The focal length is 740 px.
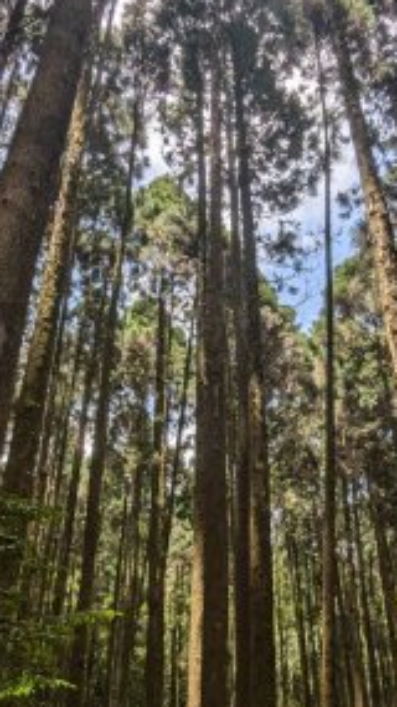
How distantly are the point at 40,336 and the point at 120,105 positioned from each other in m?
9.25

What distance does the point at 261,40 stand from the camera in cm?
1563

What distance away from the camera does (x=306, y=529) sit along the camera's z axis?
20.8m

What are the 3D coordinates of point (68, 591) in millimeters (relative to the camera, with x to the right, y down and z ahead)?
(-2538, 4618, 13925)

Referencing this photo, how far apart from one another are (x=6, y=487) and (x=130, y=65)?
11903mm

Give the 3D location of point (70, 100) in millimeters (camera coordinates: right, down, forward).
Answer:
(-790, -1541, 5125)

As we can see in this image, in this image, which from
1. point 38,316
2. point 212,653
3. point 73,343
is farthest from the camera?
point 73,343

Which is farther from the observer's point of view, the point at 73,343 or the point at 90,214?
the point at 73,343

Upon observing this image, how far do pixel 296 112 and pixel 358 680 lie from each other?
12.2 metres

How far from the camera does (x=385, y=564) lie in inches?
608

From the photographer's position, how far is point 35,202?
4491 millimetres

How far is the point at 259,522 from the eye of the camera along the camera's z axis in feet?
35.3

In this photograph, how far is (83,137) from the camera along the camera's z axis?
12069mm

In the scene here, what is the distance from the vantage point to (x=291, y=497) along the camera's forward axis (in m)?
20.0

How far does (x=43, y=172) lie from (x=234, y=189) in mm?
9613

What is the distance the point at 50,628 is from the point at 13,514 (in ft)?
3.74

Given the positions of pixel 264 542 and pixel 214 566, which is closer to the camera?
pixel 214 566

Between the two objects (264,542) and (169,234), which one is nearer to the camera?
(264,542)

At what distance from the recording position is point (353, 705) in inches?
649

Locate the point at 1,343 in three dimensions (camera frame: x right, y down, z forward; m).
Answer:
(-0.95, -0.03, 3.73)

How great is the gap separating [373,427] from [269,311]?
3992mm

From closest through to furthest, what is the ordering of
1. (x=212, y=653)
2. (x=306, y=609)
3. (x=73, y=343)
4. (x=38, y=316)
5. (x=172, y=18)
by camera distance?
1. (x=212, y=653)
2. (x=38, y=316)
3. (x=172, y=18)
4. (x=73, y=343)
5. (x=306, y=609)

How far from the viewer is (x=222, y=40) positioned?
15.2m
